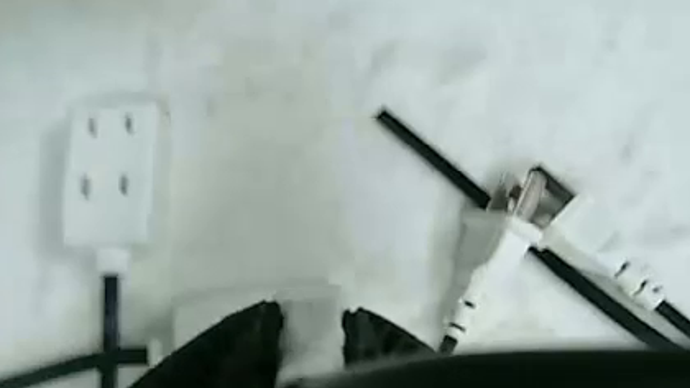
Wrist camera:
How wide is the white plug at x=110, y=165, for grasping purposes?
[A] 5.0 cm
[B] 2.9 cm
[B] 2.9 cm
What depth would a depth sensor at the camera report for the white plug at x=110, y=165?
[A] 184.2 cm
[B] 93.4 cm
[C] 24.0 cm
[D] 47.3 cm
[C] 24.0 cm
